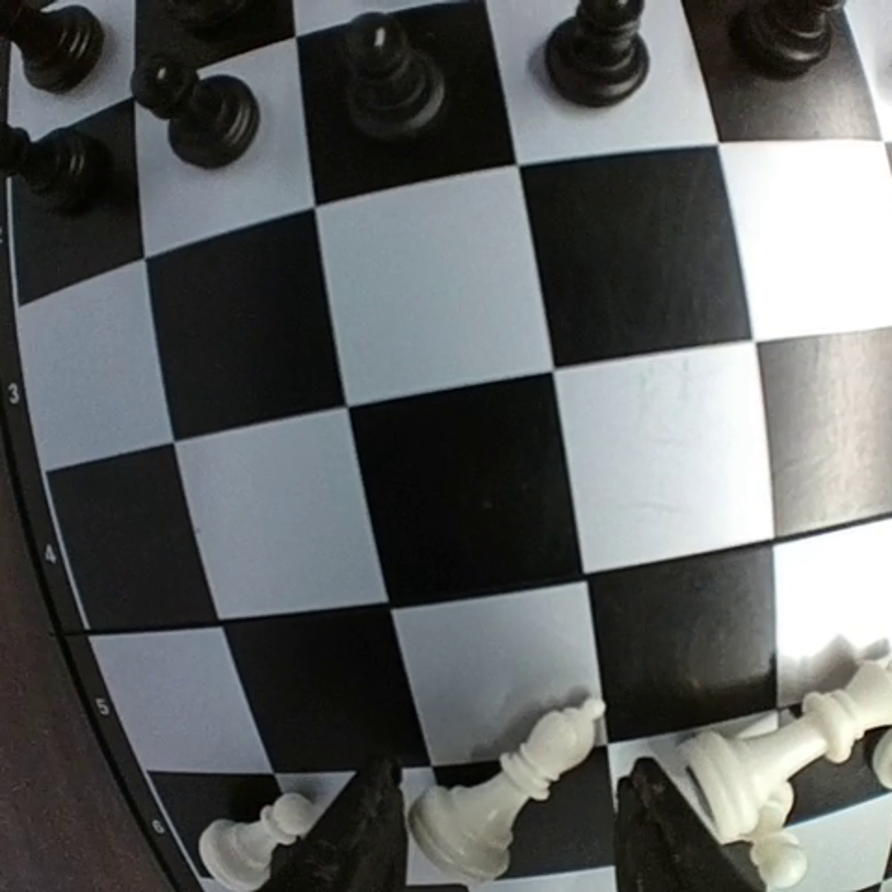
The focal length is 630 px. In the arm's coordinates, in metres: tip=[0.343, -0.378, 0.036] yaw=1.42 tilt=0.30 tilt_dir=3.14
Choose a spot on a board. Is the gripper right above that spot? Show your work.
Board: at (452, 298)
Where the gripper would land: (510, 788)
Error right in the image ≈ -0.010 m
Error up in the image ≈ 0.077 m
Image right, in the arm's axes = (cos(yaw), sin(yaw)) = (cos(1.42), sin(1.42)) = (0.150, 0.989)
Image up, in the arm's axes = (-sin(yaw), cos(yaw)) = (-0.989, 0.150)
Move = error right × image right + error up × image up = -0.010 × (0.150, 0.989) + 0.077 × (-0.989, 0.150) = (-0.078, 0.002) m
Goal = tip + move = (0.343, -0.378) + (-0.078, 0.002) = (0.265, -0.376) m
Distance to move = √((-0.078)² + 0.002²) = 0.078 m
Lined up (within 0.02 m)? 0.078 ≥ 0.02, so no
